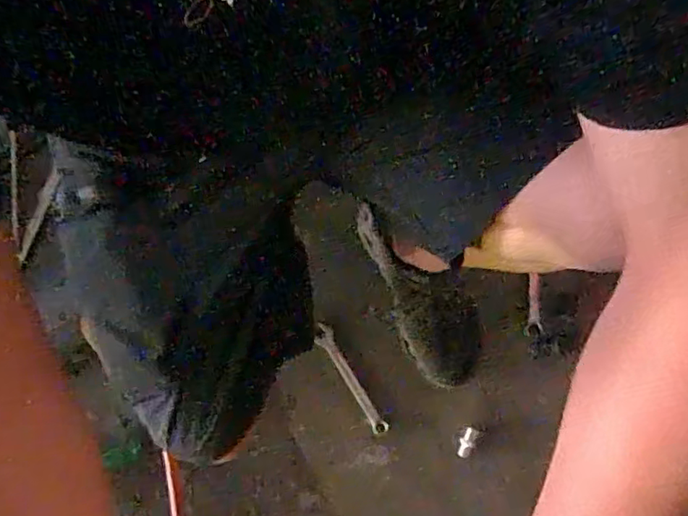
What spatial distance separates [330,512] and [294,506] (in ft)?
0.154

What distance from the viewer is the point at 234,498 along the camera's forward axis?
28.15 inches

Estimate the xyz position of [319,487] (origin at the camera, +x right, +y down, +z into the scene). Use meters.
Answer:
(-0.032, 0.297, 0.732)

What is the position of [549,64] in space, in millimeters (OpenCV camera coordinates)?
(124, -117, 358)

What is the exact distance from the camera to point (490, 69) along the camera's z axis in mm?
389

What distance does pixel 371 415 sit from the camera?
737 millimetres

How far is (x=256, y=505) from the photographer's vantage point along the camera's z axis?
718 millimetres

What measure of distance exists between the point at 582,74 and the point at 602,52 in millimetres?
18

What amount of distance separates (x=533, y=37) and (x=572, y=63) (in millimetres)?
32

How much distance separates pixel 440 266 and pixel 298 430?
0.287 metres

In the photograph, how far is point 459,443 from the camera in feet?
2.387

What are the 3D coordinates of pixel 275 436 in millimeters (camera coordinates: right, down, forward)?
(-89, 232, 737)

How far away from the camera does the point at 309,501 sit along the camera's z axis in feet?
2.382

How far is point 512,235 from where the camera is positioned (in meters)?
0.407

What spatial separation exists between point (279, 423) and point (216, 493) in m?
0.115

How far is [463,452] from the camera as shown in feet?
2.363

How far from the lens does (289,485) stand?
0.728 meters
